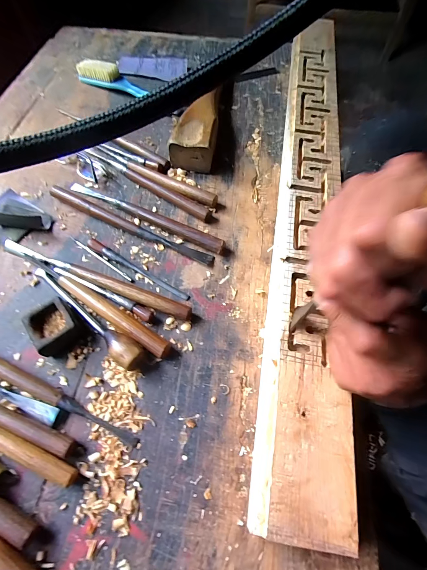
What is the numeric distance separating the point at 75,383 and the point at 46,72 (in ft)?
2.039

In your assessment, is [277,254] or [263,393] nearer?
[263,393]

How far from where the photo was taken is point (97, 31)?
2.112 feet

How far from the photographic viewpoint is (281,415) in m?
0.249

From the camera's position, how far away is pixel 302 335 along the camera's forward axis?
282mm

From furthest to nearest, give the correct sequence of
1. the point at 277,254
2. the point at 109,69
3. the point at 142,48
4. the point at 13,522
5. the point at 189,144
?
1. the point at 142,48
2. the point at 109,69
3. the point at 189,144
4. the point at 277,254
5. the point at 13,522

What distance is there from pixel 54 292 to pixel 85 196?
0.516 feet

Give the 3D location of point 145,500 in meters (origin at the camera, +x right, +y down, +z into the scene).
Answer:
(-0.061, 0.193, 0.246)

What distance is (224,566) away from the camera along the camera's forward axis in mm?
225

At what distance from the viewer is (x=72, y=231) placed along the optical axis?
380 millimetres

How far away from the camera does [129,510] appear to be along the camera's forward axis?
0.242 metres

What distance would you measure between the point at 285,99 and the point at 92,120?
360mm

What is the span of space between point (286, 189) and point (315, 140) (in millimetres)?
120

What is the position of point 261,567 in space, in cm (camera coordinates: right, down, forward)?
(3.9, 23.1, 22.4)

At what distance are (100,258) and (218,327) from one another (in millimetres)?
180

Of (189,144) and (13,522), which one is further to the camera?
(189,144)

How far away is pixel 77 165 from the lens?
432 mm

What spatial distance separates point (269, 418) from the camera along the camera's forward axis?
0.255 meters

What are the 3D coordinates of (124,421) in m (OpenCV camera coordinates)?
(-0.089, 0.136, 0.273)

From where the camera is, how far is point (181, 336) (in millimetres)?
313

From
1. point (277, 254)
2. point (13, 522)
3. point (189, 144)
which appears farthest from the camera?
point (189, 144)

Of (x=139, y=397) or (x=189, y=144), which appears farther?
(x=189, y=144)

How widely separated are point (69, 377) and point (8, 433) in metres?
0.066
